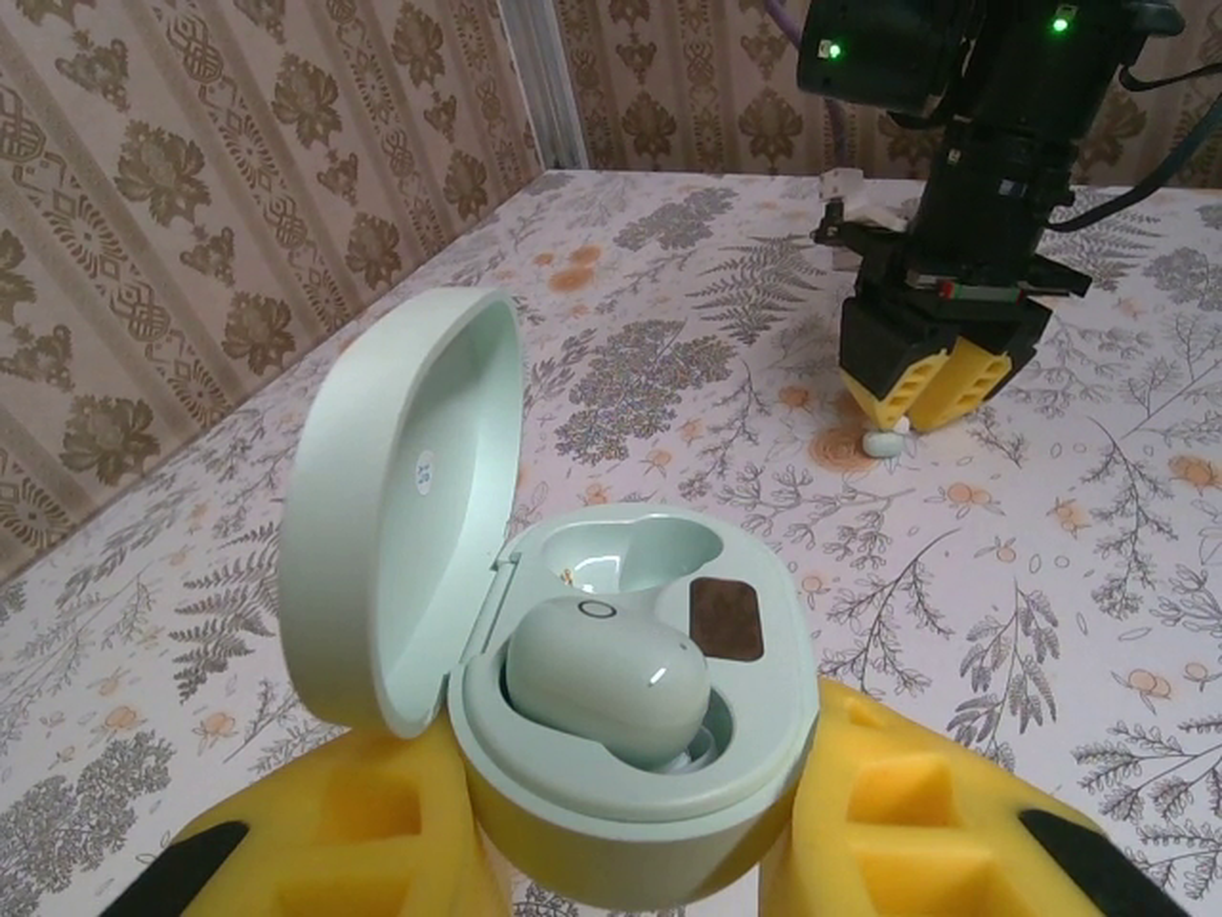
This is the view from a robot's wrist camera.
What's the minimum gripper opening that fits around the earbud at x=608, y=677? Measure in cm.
1.3 cm wide.
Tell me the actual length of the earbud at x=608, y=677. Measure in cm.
Roughly 2.2 cm at its longest.
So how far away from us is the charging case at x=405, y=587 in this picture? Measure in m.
Somewhere near 0.091 m.
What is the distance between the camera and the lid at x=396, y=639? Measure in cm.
Depth: 8.5 cm.
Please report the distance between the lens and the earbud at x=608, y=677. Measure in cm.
It's roughly 7.5 cm from the lens.
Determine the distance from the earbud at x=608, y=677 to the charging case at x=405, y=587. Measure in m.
It's about 0.031 m.
